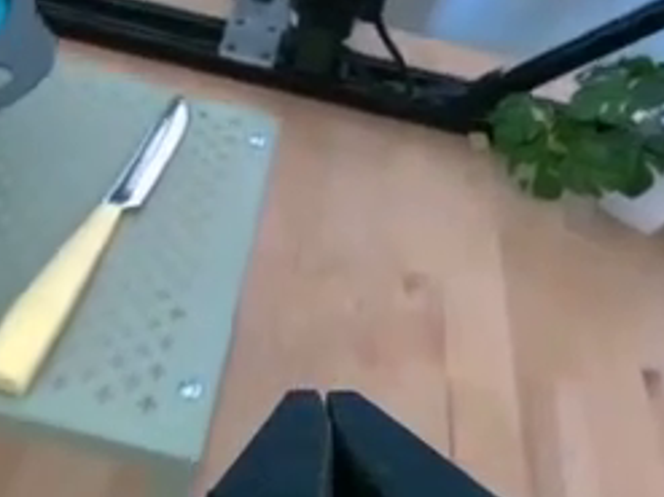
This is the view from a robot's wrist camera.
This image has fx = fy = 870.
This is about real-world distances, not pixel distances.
1. How far is it from pixel (251, 409) over to pixel (662, 345)? A rough figure will do. Tell me briefly.
About 321 millimeters.
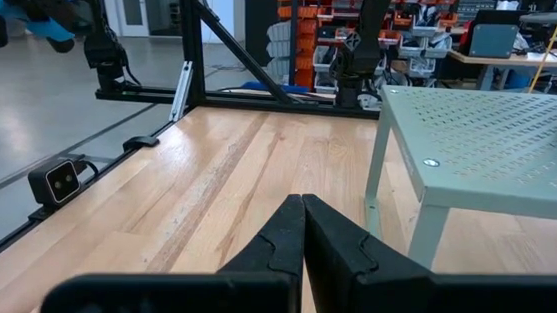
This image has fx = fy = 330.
2. How far is it from pixel (54, 227) over to pixel (536, 235)? A rough figure will do. Tell me briefly.
About 559 millimeters.
